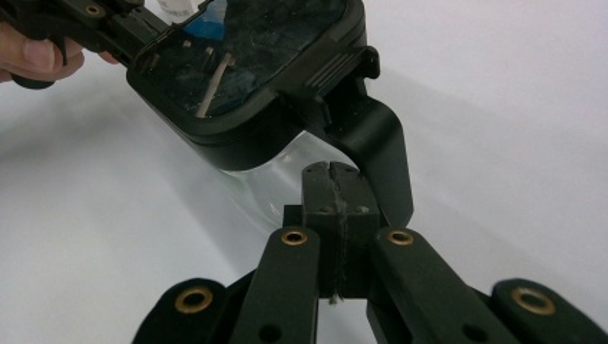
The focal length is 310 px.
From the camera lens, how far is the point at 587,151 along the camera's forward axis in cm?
14.3

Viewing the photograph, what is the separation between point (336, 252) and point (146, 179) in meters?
0.170

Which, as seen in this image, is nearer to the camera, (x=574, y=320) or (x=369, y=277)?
(x=574, y=320)

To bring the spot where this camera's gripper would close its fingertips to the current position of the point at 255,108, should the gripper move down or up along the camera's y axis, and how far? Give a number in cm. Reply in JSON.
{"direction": "up", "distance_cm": 2.4}

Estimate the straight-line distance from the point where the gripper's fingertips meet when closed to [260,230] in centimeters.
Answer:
6.5

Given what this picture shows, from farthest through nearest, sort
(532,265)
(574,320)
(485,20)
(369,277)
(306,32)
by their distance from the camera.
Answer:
(485,20) → (532,265) → (306,32) → (369,277) → (574,320)

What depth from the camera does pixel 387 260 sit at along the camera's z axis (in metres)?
0.064

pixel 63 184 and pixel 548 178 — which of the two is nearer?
pixel 548 178

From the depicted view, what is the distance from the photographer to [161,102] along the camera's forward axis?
0.103 m

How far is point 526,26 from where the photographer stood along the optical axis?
197 mm

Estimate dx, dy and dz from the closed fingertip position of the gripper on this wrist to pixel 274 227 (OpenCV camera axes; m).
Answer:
(-0.024, 0.022, 0.050)

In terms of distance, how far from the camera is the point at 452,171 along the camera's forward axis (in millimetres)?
155

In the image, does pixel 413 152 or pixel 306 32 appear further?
pixel 413 152

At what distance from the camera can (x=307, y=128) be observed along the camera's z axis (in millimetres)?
94

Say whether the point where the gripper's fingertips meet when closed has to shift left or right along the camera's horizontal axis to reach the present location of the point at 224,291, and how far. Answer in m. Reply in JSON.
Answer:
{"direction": "left", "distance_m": 0.024}

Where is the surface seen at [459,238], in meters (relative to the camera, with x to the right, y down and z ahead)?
(0.069, 0.030, 0.137)

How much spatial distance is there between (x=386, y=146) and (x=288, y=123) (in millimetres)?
30

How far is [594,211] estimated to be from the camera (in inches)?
5.08

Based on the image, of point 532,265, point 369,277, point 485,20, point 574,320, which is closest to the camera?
point 574,320

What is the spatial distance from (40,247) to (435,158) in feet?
0.799

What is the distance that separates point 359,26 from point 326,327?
11.6 centimetres

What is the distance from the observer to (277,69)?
0.093m

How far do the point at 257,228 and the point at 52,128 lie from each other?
0.232 meters

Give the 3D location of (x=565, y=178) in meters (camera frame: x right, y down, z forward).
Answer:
(0.118, 0.003, 0.139)

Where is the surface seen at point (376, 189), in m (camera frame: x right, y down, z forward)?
(0.019, 0.005, 0.082)

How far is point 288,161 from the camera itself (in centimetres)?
18.3

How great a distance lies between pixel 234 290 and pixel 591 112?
0.620 ft
